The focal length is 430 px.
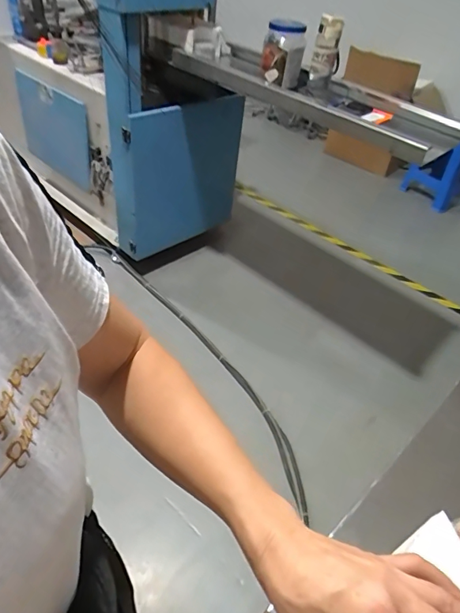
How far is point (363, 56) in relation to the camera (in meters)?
2.40

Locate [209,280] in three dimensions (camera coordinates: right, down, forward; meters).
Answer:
(-0.107, -0.137, 2.274)

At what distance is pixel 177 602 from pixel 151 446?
105.8cm

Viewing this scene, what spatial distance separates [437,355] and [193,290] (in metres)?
1.22

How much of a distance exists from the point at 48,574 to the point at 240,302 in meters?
2.03

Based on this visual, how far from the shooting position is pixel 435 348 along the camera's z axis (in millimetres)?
2030

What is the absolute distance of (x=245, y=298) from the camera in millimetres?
2257

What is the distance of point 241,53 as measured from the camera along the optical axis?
159.5 cm

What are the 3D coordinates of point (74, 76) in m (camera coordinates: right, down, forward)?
(-0.663, -0.977, 1.846)

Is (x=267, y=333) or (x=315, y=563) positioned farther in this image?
(x=267, y=333)

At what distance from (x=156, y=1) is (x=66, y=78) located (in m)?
0.75

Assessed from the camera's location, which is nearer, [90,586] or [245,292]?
[90,586]

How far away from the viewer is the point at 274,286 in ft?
7.23

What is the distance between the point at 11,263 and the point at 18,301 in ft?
0.07

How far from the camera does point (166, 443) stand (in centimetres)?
35.1

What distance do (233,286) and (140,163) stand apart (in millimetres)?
819

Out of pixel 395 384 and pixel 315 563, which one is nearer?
pixel 315 563

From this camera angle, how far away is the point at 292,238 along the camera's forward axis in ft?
8.62

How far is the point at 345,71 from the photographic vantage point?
8.262 feet

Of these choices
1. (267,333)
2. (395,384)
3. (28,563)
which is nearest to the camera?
(28,563)

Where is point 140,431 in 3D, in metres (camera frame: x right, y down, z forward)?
(-0.075, 0.106, 0.366)

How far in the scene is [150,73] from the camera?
64.86 inches

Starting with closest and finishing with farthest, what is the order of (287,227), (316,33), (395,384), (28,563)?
(28,563)
(316,33)
(395,384)
(287,227)
